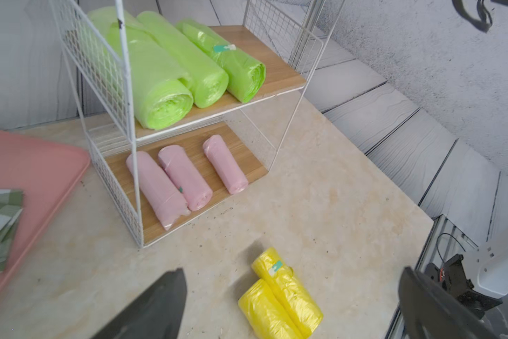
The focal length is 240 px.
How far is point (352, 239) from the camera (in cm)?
55.8
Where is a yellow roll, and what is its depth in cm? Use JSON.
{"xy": [269, 266], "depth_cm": 39.8}
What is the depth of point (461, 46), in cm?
59.8
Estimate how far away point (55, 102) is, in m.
0.464
